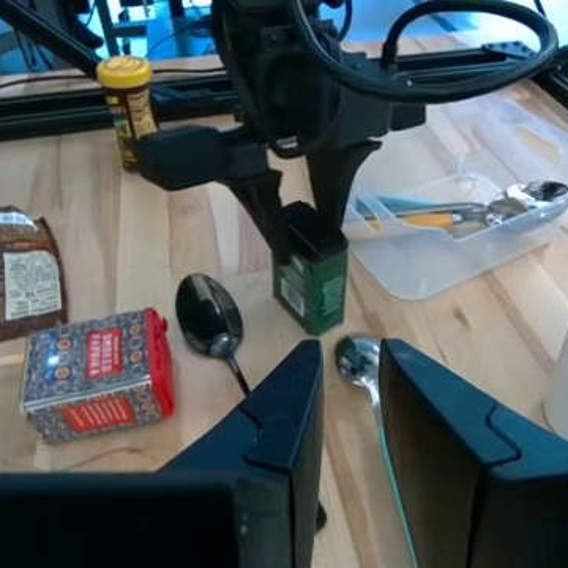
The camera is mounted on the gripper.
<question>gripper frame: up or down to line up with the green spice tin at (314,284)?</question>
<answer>The gripper should go down.</answer>
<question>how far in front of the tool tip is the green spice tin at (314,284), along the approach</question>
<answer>22.4 cm forward.</answer>
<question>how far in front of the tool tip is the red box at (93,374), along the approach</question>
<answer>17.1 cm forward.</answer>
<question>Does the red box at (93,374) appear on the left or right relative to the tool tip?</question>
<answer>The answer is left.</answer>
